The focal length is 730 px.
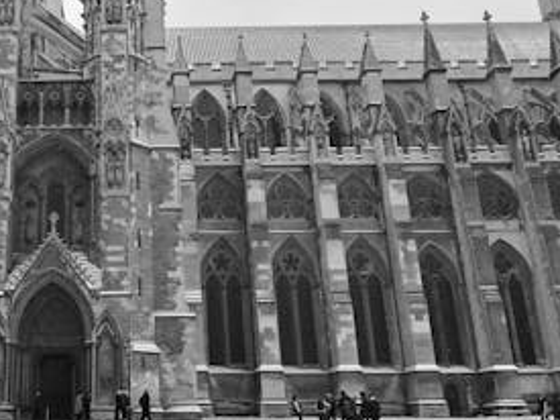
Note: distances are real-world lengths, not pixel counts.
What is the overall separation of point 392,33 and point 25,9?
28.8 metres

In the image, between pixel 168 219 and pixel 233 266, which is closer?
pixel 168 219

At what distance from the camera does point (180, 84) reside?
38.2 m

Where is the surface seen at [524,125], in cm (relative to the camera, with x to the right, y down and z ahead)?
(1257, -442, 3799)

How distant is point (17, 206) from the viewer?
2422cm

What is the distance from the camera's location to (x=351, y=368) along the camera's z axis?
31.9 m

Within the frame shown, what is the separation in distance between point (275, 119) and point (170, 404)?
2113 centimetres

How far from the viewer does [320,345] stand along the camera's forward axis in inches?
1318

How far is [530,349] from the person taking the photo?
35680 millimetres

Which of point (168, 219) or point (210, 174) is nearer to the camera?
point (168, 219)

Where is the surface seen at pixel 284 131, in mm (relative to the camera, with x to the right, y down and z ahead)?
(199, -4399, 40438)

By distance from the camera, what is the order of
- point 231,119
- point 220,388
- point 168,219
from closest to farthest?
point 168,219
point 220,388
point 231,119

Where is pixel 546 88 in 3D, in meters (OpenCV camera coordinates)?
(16.02, -7.36, 44.22)

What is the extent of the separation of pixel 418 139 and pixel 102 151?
22.2 meters

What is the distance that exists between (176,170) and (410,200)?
14674 mm

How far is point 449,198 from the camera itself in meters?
36.7

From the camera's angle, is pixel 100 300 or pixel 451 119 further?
pixel 451 119

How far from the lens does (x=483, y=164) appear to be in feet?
124

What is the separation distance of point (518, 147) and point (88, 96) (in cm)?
2250

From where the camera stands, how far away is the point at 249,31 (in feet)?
158

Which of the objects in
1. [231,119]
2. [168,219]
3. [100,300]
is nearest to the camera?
[100,300]

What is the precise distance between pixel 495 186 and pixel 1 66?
25.0 meters

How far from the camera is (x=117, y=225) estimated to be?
74.5 ft
